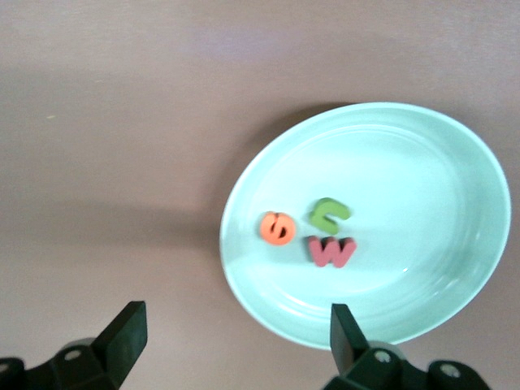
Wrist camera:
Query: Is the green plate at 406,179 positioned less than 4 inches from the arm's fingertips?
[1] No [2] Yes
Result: [1]
